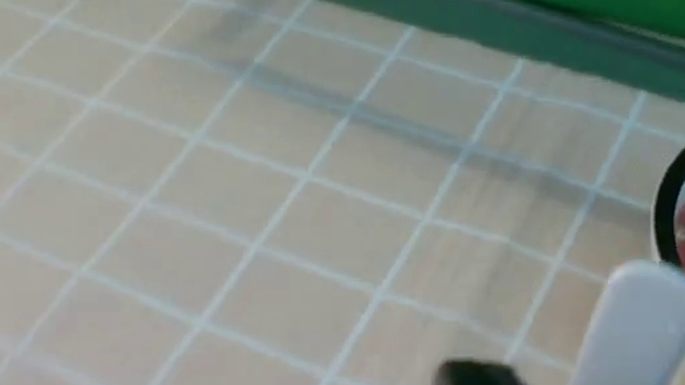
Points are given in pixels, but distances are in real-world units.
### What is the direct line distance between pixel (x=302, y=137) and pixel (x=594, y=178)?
Straight-line distance, pixel (x=302, y=137) to pixel (x=594, y=178): 4.3 inches.

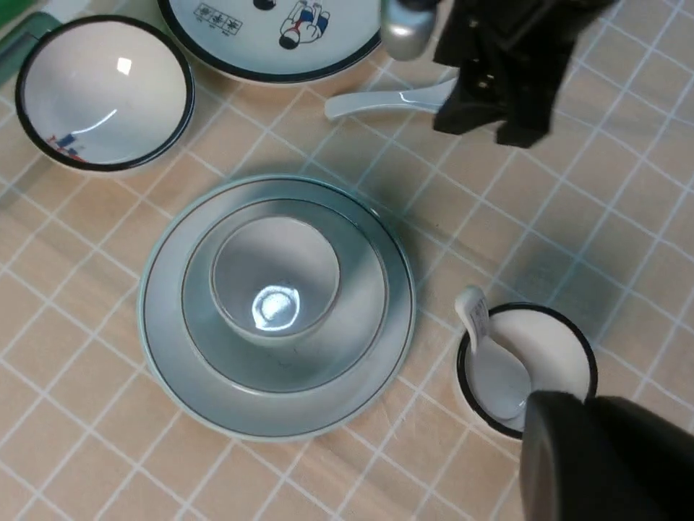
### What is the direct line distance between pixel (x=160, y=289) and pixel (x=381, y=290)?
Straight-line distance, pixel (x=160, y=289) to pixel (x=381, y=290): 5.7 inches.

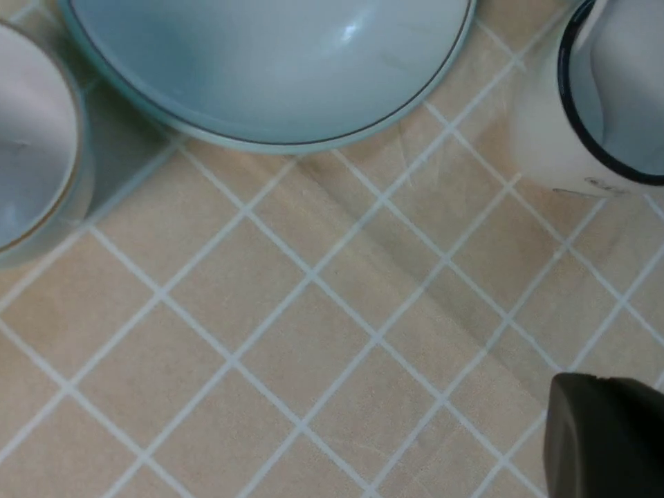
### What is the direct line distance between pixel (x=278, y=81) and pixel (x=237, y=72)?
Straight-line distance, pixel (x=278, y=81) to pixel (x=237, y=72): 0.7 inches.

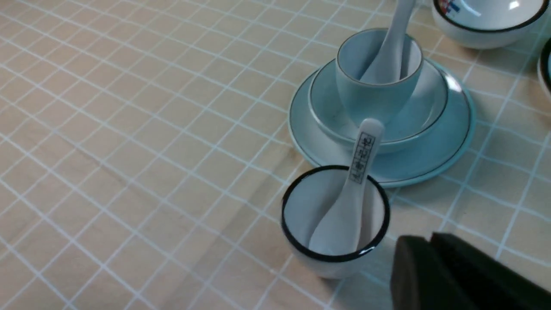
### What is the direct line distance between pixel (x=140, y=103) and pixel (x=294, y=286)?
Straight-line distance, pixel (x=140, y=103) to pixel (x=294, y=286): 11.8 inches.

